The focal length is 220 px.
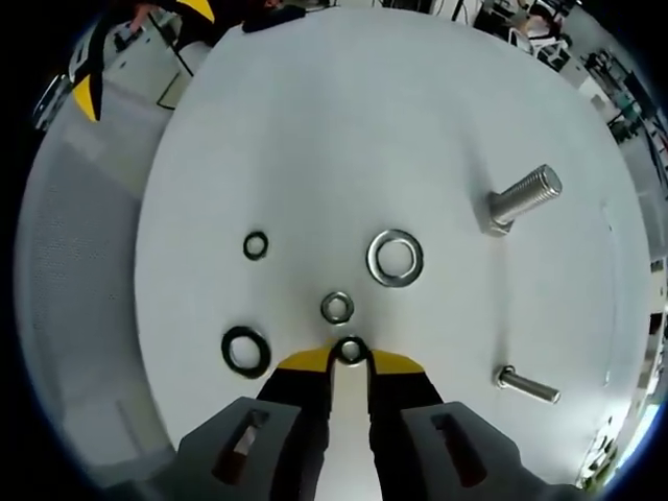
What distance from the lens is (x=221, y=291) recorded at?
0.128m

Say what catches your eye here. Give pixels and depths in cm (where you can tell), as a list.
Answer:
- large dark washer (246, 352): 12.0 cm
- small dark washer (254, 245): 13.3 cm
- large upright bolt (519, 199): 9.5 cm
- thin small bolt (527, 385)
- white table (418, 94): 15.6 cm
- large bright washer (397, 258): 12.9 cm

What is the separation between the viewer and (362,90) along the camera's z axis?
0.157 m

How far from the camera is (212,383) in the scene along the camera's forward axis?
11.6 centimetres

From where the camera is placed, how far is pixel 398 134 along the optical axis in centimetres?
14.6

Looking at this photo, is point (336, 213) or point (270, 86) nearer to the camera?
point (336, 213)

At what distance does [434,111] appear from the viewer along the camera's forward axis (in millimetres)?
152

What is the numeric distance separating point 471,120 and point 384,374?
0.214 metres

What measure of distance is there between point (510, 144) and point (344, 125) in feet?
0.530

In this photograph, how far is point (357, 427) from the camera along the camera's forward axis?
11.0 cm

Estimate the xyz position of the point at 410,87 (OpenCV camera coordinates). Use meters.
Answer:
(0.066, -0.159, 0.158)

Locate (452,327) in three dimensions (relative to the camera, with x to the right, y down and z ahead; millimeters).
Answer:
(69, 45, 121)

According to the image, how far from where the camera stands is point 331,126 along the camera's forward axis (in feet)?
0.486

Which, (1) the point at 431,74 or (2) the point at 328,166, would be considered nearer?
(2) the point at 328,166

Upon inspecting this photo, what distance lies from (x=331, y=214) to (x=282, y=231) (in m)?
0.032

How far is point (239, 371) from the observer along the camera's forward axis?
0.117 metres

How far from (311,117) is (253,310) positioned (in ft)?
0.487
